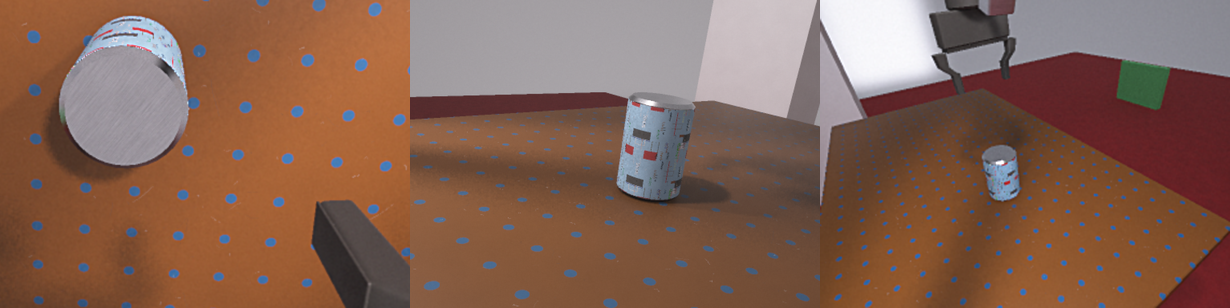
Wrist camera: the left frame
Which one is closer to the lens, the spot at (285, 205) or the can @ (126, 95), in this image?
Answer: the can @ (126, 95)
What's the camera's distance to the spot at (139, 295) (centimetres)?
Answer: 46.6cm
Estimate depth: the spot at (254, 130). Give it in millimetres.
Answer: 404mm
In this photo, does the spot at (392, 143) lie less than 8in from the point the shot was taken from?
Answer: nope
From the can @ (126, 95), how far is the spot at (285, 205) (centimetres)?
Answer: 21.6cm
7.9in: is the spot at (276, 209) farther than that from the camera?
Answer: yep
